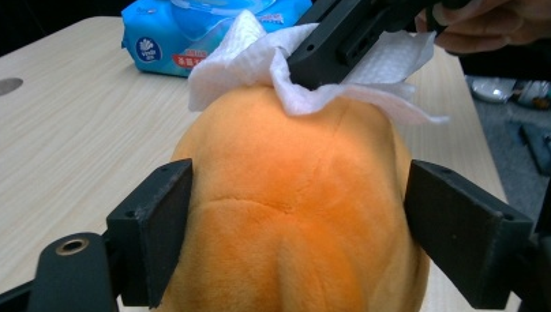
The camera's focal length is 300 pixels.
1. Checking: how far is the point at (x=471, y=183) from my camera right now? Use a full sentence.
From where the picture was taken, the point at (x=471, y=183) is about 0.078 m away.
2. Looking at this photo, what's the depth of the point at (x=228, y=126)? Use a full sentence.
In this image, the depth of the point at (x=228, y=126) is roughly 0.102 m.
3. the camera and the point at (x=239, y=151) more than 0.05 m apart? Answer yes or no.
yes
